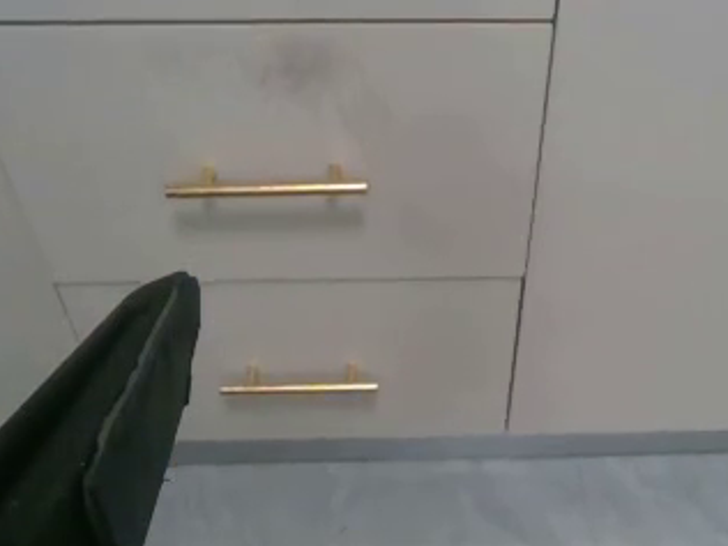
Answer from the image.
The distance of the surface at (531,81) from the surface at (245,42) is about 8.2 inches.
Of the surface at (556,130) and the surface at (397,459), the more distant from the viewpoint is the surface at (397,459).
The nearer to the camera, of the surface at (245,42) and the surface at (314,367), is the surface at (245,42).
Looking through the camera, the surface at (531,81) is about 22.1 inches away.
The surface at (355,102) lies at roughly 22.7 inches from the camera.
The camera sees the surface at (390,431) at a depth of 33.9 inches.
